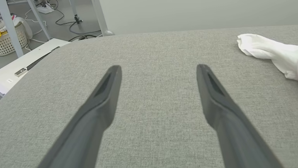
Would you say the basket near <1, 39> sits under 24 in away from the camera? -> no
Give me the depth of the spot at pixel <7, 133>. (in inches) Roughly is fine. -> That's 9 in.
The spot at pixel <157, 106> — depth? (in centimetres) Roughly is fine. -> The spot at pixel <157, 106> sits about 22 cm away.
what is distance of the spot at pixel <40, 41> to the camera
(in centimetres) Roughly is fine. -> Around 123 cm.
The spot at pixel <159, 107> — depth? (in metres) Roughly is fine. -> Depth: 0.22 m.
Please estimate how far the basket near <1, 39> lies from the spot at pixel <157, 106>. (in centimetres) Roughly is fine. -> Somewhere around 126 cm.
